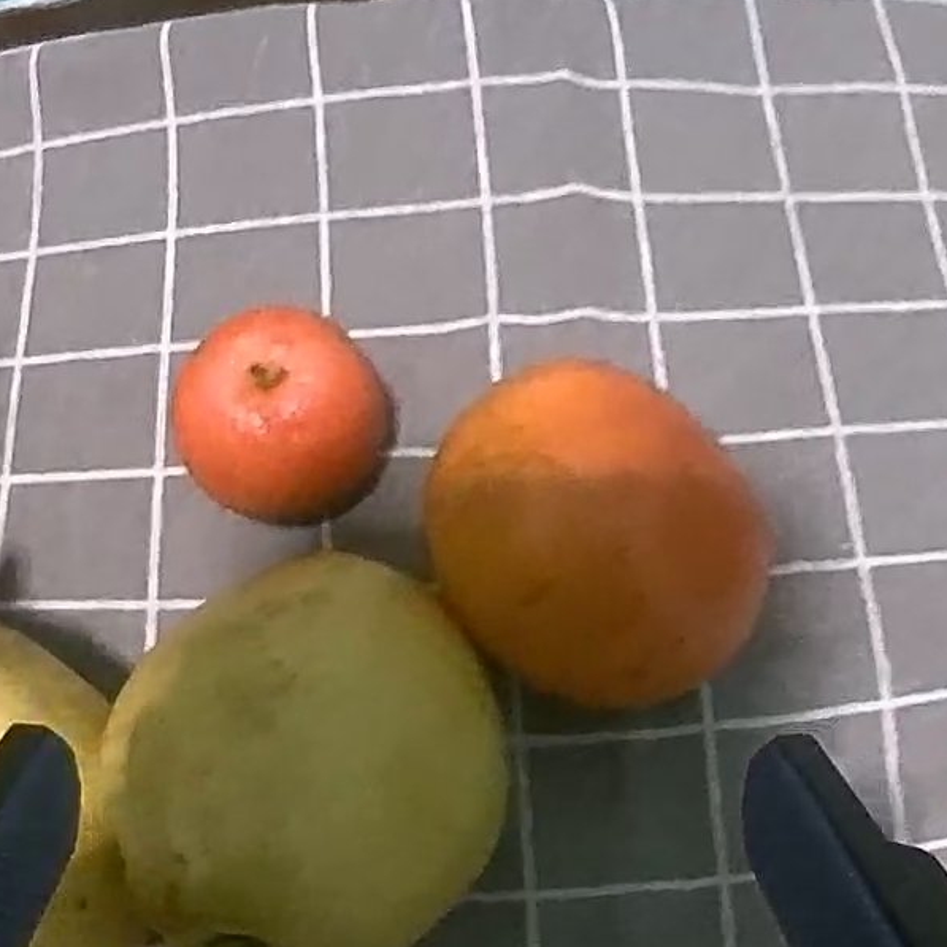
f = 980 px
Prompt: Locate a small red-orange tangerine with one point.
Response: [283, 413]

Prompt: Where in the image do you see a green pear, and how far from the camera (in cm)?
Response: [305, 762], 13.7 cm

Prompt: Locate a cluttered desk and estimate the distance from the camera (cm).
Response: No cluttered desk in view, so I can't say.

